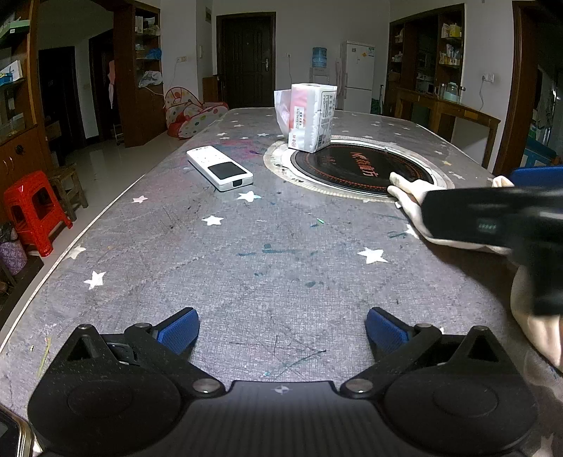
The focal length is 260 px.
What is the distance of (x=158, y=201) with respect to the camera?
0.287m

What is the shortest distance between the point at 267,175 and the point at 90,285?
253 millimetres

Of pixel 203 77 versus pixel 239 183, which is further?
pixel 203 77

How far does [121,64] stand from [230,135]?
345.8 cm

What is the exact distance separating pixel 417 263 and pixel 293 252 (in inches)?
4.23

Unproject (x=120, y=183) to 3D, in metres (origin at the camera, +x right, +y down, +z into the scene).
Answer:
(-1.482, -0.585, 2.008)

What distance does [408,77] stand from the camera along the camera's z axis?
3.256 metres

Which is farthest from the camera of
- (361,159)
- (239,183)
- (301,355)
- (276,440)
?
(361,159)

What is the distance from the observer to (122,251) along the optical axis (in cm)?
21.2

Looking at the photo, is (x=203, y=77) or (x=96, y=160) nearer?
(x=96, y=160)

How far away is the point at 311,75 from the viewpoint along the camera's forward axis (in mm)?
3858

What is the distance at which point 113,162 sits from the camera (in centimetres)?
254.5

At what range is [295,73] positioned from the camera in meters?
3.878

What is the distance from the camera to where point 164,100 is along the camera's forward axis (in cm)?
325.0

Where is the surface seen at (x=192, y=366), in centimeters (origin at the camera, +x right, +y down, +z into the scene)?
(-2.7, 3.5, 6.9)

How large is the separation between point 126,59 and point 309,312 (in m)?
3.879

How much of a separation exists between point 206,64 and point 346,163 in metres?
4.358

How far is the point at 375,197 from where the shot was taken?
30.4 cm

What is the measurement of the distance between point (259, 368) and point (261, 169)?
0.933ft

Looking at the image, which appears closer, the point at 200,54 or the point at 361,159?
the point at 361,159

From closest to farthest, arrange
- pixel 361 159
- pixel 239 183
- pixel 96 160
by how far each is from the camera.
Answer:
pixel 239 183, pixel 361 159, pixel 96 160

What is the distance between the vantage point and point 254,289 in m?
0.181

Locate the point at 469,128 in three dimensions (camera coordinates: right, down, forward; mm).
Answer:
(1956, -1250, 2011)
